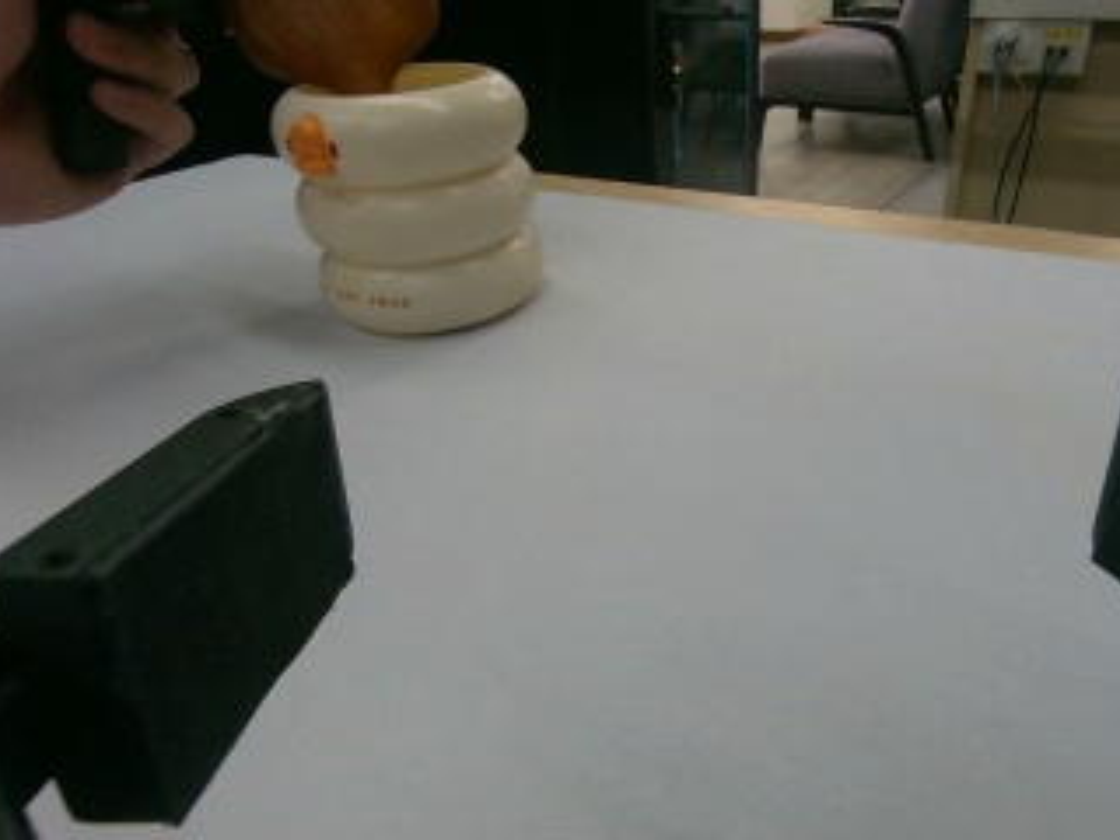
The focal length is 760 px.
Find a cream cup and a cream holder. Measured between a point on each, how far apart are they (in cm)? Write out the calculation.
Cream cup: at (435, 131), depth ≈ 29.1 cm
Cream holder: at (418, 183), depth ≈ 30.1 cm
Offset across the image ≈ 2.0 cm
Depth offset = 30.1 − 29.1 = 1.0 cm
Total distance = √(offset across the image² + depth offset²) = √(2.0² + 1.0²) = 2.2 cm
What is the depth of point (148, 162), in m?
0.318
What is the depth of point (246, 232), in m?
0.481
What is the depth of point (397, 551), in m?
0.218
